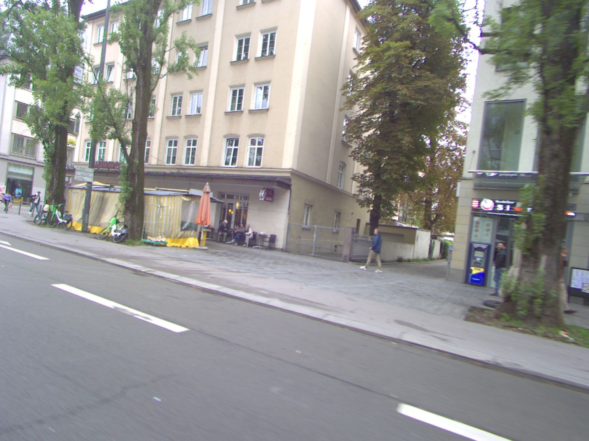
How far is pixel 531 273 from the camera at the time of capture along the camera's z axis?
27.6 ft

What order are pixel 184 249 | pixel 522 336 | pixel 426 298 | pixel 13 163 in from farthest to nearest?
pixel 13 163
pixel 184 249
pixel 426 298
pixel 522 336

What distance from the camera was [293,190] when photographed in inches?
777

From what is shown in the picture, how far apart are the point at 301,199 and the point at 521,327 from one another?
45.3 feet

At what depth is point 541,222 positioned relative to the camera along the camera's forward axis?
8.28 m

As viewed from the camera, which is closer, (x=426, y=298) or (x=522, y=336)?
(x=522, y=336)

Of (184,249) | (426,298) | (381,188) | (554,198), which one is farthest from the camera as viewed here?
(381,188)

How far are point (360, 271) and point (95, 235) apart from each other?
1182 cm

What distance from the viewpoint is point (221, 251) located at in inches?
608

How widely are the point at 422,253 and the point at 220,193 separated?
1899 cm

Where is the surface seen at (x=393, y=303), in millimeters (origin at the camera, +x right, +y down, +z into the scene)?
(2371, 1937, 8841)

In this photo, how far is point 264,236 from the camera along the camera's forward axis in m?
19.8

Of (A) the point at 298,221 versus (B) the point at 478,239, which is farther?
(A) the point at 298,221

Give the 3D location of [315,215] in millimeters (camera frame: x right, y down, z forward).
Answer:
(1238, -267, 22407)

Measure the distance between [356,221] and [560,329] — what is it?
2136cm

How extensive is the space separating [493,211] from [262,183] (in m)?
10.3

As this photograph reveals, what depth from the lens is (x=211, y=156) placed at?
22.3 metres

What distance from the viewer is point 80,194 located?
18.1 m

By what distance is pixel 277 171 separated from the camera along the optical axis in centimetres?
1976

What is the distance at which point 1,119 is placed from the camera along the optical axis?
1432 inches

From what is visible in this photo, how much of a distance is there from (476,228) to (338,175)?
37.1 ft

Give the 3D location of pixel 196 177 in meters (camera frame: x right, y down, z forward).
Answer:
(-5.67, -2.38, 20.76)

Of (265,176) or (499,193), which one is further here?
(265,176)
